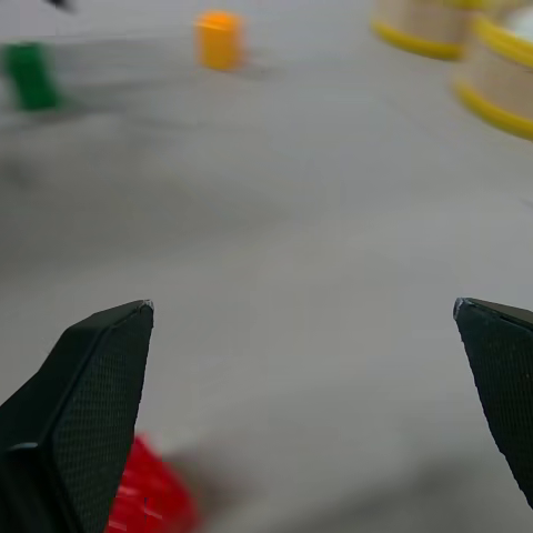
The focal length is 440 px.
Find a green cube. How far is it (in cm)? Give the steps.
Pixel: (30, 74)
Opposite edges: (10, 83), (48, 70)
Span in the image = √((48 − 10)² + (83 − 70)²) = 40 px
Real span ≈ 2.9 cm
Depth = focal length × real span ÷ span in the image = 440 × 2.9 ÷ 40 = 31.9 cm
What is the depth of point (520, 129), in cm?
36.8
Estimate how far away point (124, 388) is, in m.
0.080
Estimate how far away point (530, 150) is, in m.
0.338
